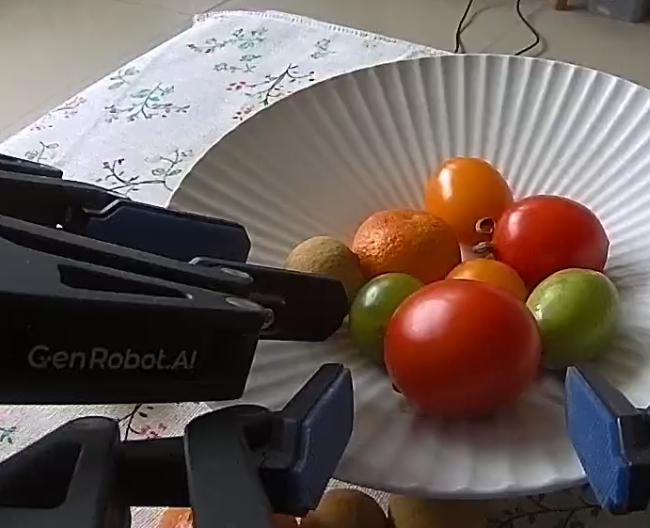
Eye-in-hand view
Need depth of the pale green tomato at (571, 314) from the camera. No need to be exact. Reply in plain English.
19 centimetres or so.
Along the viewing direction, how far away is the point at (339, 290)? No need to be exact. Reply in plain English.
19 centimetres from the camera.
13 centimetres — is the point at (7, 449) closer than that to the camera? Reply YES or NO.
NO
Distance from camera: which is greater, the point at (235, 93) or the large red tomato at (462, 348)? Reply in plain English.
The point at (235, 93) sits farther back.
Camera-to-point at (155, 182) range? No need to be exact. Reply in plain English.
About 33 centimetres.
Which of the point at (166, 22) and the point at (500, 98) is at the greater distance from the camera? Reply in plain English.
The point at (166, 22) sits farther back.
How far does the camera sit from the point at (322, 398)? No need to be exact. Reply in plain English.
Close to 12 centimetres.
